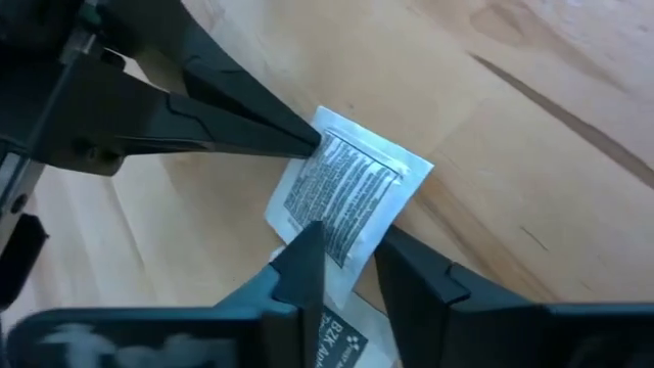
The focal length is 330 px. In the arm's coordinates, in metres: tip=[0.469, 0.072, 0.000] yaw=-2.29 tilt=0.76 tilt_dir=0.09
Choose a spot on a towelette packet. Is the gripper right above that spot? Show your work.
Towelette packet: at (342, 189)
Where the gripper would land: (357, 238)
Error right in the picture ≈ -0.005 m
Error up in the picture ≈ 0.017 m
Picture right, in the arm's axes = (cos(yaw), sin(yaw)) = (cos(-2.29), sin(-2.29)) = (-0.659, -0.752)
Picture up, in the arm's axes = (-sin(yaw), cos(yaw)) = (0.752, -0.659)
Move = error right × picture right + error up × picture up = -0.005 × (-0.659, -0.752) + 0.017 × (0.752, -0.659) = (0.016, -0.007) m
New position = tip + move = (0.469, 0.072) + (0.016, -0.007) = (0.485, 0.065) m
Distance to move = √(0.016² + (-0.007)²) = 0.017 m
Lined up (within 0.02 m)? 0.017 < 0.02, so yes
